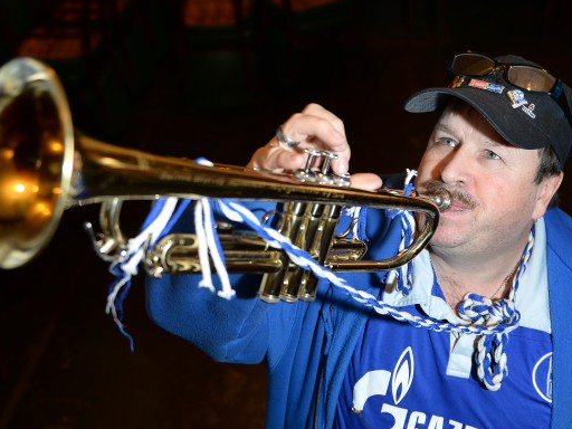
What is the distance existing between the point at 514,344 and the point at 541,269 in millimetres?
208

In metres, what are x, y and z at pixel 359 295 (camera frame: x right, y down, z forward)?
(0.15, 0.17, 1.29)

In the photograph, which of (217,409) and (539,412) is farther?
(217,409)

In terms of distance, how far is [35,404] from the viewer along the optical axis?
3.13 metres

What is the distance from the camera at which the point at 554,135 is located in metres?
1.45

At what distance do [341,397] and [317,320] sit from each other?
0.20m

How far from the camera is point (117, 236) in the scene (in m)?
1.01

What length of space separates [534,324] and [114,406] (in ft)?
7.48

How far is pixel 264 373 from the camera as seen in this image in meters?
3.17

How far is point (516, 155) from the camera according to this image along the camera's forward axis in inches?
56.7

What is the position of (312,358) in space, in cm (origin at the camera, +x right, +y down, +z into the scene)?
(7, 37, 160)

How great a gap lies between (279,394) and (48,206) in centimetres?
97

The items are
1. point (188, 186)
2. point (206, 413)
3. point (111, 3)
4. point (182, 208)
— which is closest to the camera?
point (188, 186)

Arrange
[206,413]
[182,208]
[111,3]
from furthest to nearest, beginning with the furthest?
[111,3]
[206,413]
[182,208]

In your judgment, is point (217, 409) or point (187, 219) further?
point (217, 409)

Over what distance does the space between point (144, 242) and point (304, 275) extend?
0.30 metres

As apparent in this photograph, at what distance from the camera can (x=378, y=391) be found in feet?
4.88

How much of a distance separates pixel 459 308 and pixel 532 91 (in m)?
0.54

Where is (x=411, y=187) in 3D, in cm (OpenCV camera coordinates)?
(30, -7, 151)

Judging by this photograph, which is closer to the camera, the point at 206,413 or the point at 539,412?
the point at 539,412

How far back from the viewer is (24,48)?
472 centimetres

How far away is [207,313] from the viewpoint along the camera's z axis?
1334 mm

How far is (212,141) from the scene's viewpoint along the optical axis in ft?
15.8
